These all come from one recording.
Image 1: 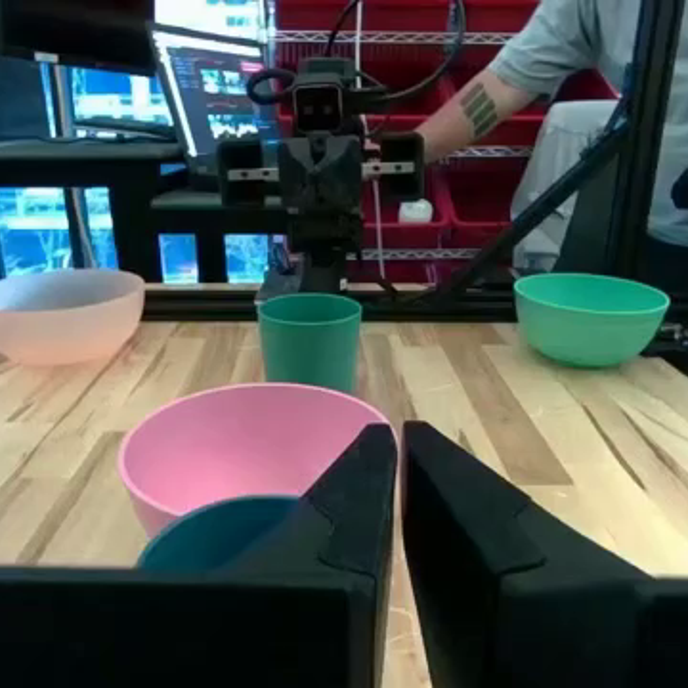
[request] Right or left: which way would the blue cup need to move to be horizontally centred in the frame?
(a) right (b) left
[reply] (a) right
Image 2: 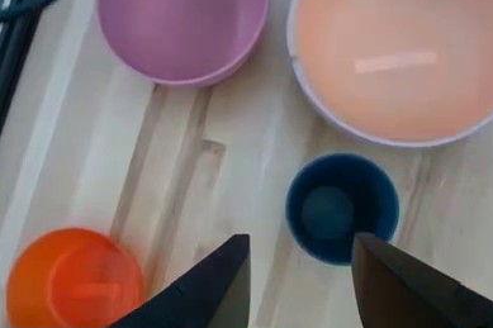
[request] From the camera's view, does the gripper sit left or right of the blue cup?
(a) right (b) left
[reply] (b) left
